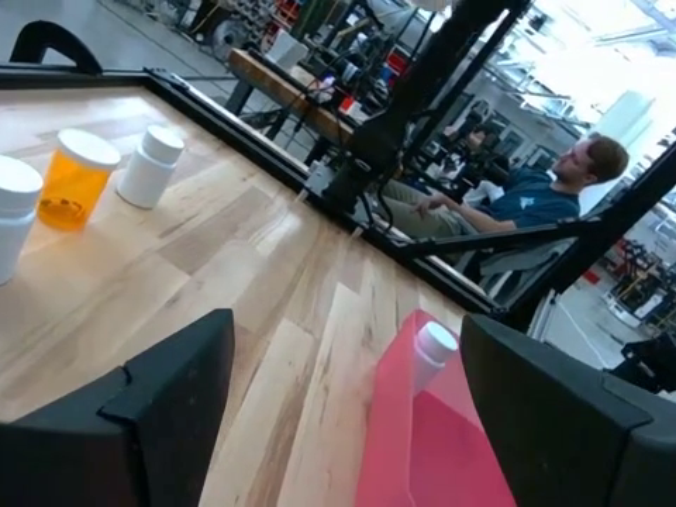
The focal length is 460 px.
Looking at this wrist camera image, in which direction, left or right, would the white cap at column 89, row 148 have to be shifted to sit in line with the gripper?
right

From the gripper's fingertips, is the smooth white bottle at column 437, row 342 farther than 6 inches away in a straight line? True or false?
true

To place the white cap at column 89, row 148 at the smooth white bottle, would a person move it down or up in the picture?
down

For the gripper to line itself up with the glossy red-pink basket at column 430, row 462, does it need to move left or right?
right

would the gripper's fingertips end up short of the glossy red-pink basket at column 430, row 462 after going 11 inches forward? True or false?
false

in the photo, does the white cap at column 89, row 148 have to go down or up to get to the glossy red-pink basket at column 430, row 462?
down

